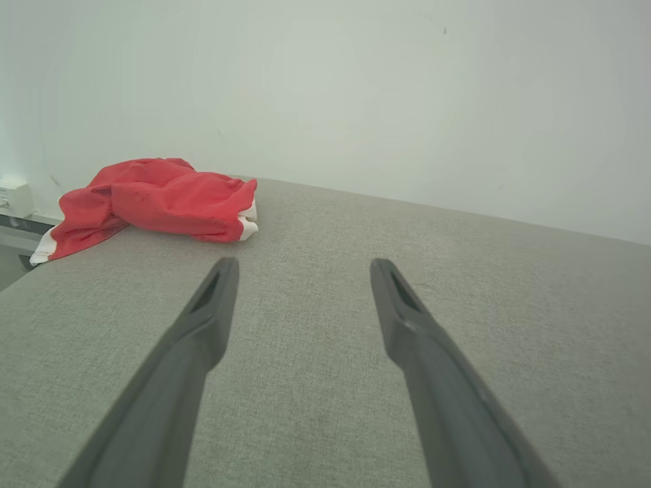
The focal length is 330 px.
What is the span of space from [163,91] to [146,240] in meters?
0.476

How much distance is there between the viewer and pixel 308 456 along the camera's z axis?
191 millimetres

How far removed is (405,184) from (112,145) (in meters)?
0.670

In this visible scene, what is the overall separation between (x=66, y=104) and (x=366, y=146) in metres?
0.688

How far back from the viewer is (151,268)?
0.973 feet

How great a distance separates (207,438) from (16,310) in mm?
205

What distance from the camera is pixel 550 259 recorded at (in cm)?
38.4

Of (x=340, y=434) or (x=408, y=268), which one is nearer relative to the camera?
(x=340, y=434)

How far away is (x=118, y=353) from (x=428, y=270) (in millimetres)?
271

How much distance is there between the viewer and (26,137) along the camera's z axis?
2.432ft

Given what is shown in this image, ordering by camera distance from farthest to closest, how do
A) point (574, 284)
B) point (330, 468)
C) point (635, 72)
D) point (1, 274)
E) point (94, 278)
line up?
point (1, 274) > point (635, 72) > point (574, 284) > point (94, 278) > point (330, 468)

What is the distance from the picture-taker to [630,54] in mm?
552

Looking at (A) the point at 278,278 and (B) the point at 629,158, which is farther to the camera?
(B) the point at 629,158

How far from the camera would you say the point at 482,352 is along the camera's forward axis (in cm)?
25.6

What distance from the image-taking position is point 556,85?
58.4 cm

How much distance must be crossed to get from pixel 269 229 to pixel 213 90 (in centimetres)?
43.5

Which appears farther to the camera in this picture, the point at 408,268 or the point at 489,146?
the point at 489,146

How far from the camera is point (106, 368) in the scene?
215 mm

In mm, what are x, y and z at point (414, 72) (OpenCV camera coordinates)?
(158, -305, 593)

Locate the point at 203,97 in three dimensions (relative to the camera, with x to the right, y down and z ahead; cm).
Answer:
(-24.8, -30.3, 65.3)

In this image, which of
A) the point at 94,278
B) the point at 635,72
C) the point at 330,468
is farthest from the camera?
the point at 635,72

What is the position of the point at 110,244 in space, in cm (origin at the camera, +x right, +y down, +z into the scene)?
(-22.7, 0.1, 33.1)

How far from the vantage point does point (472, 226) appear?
0.436 metres
